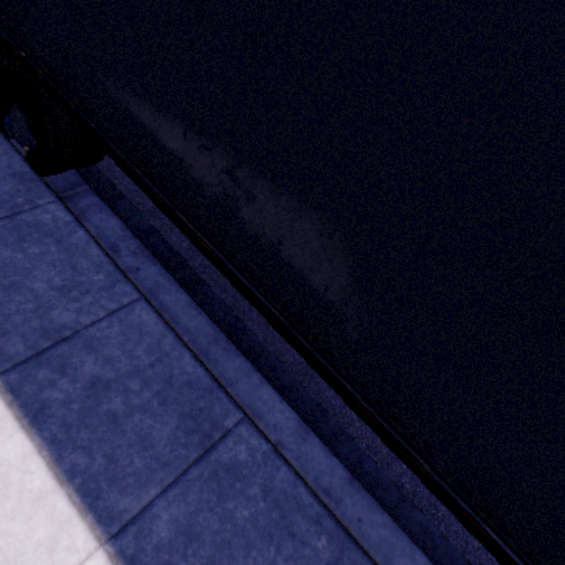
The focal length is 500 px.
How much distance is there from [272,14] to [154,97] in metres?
1.07

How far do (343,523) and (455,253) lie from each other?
7.39 feet

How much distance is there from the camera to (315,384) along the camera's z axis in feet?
15.0

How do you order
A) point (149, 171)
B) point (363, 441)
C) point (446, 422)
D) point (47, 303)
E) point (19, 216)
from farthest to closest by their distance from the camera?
point (363, 441) → point (19, 216) → point (47, 303) → point (149, 171) → point (446, 422)

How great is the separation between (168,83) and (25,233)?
78.2 inches

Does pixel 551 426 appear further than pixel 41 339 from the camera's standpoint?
No

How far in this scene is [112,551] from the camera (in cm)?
297

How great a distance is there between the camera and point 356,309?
272 cm

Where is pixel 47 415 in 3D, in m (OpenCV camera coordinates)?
(-1.53, 0.84, 3.23)

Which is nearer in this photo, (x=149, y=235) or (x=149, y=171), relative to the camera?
(x=149, y=171)

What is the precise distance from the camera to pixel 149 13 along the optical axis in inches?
106

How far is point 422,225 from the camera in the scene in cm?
226

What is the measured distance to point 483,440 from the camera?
2587 mm

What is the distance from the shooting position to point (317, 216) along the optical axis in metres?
2.60

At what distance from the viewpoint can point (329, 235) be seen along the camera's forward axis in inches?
102

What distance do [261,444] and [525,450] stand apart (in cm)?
182

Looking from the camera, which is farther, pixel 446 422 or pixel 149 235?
pixel 149 235

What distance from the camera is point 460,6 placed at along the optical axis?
1.77 meters

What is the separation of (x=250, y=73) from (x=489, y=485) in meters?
2.38

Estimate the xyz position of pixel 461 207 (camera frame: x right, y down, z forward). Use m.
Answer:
(0.74, -0.33, 2.12)

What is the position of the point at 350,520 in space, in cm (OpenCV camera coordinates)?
(44, 158, 365)

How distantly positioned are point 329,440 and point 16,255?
2.91 metres

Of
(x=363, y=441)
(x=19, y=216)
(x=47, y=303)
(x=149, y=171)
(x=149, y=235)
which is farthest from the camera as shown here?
(x=149, y=235)
